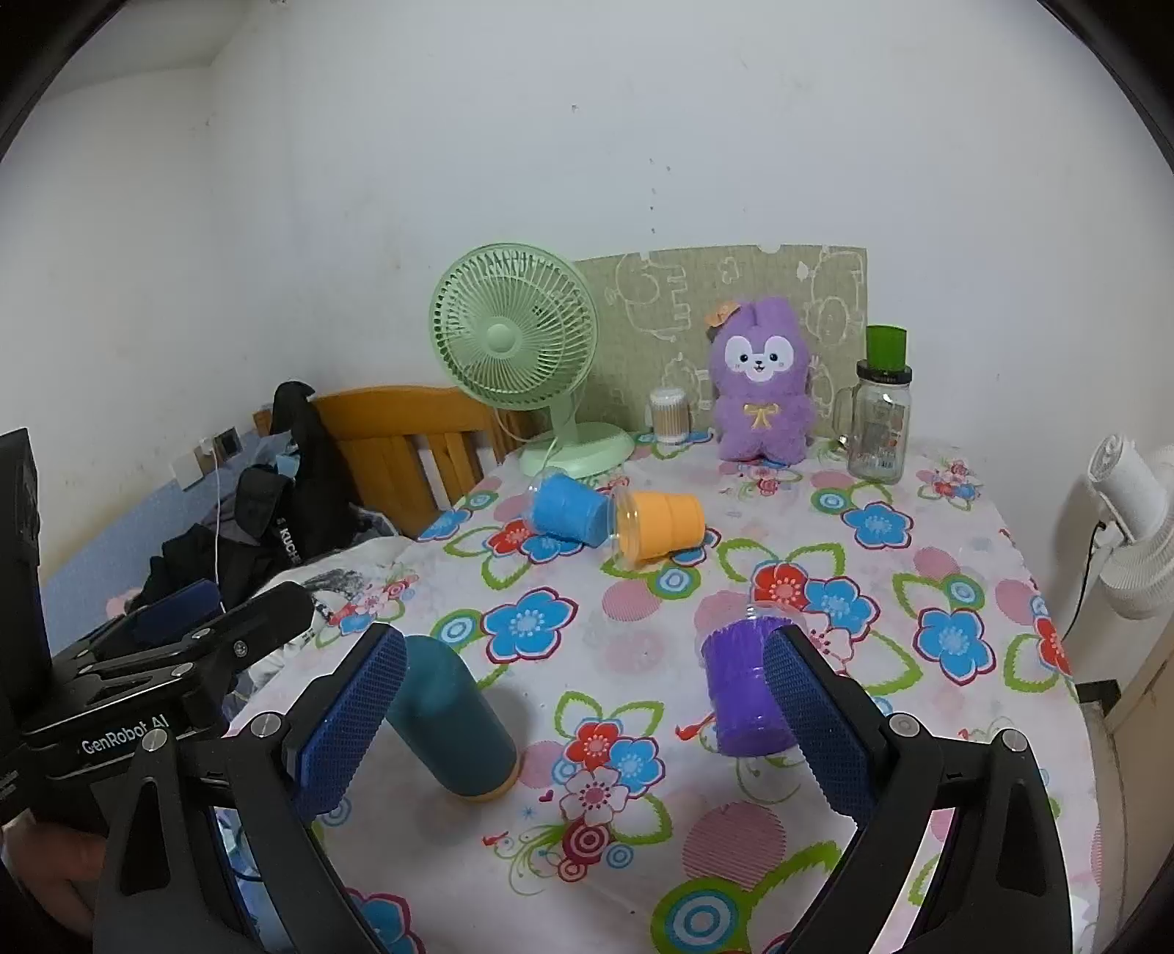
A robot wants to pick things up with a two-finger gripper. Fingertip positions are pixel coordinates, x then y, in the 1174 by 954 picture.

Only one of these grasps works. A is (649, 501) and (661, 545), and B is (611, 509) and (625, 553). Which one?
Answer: A

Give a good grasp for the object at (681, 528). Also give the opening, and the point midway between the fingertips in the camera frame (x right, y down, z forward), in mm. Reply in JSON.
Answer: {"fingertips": [[621, 533], [709, 511]], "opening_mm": 87, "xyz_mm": [77, 18, 418]}

